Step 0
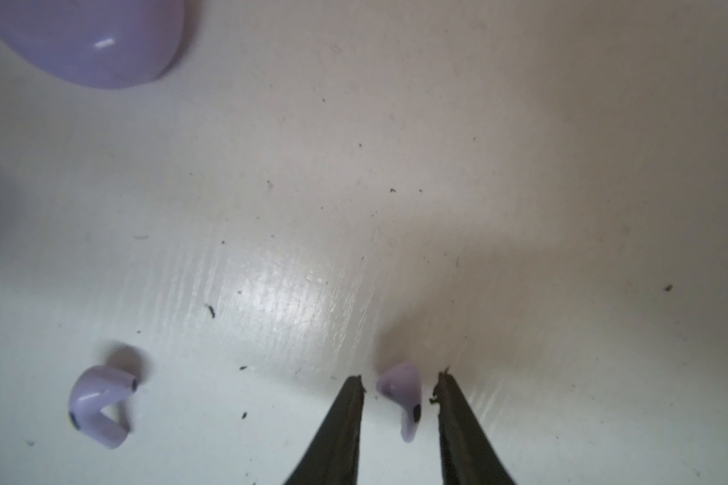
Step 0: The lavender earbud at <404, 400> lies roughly 0.01 m from the fingertips.
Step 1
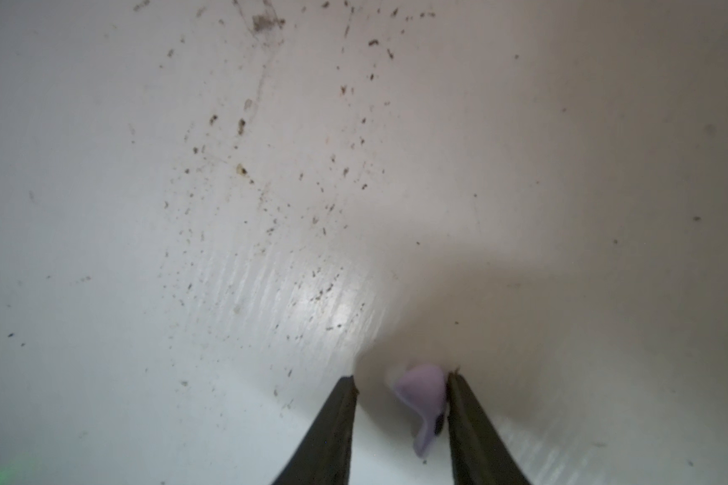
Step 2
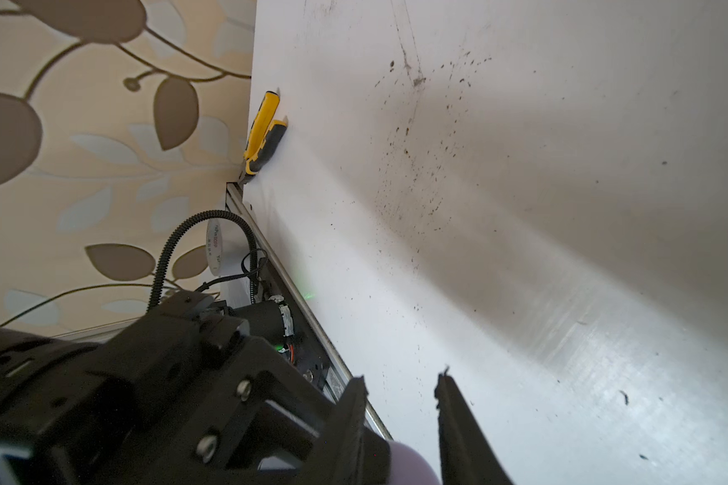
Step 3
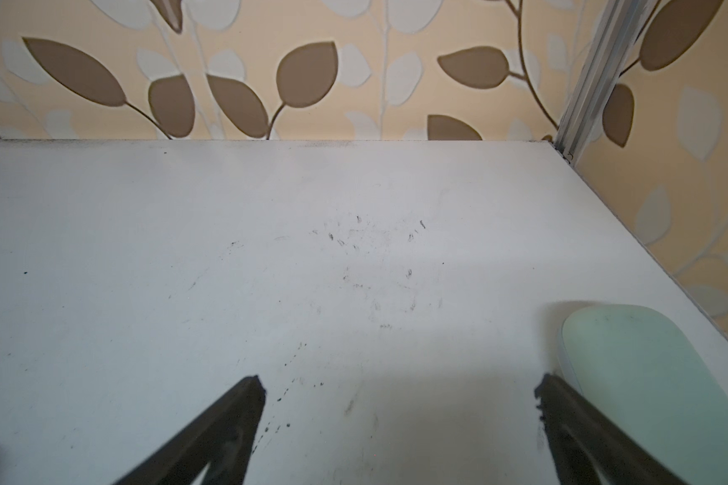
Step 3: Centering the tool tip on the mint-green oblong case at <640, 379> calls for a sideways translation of 0.13 m right.
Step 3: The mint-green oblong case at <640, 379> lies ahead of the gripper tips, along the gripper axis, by 0.04 m.
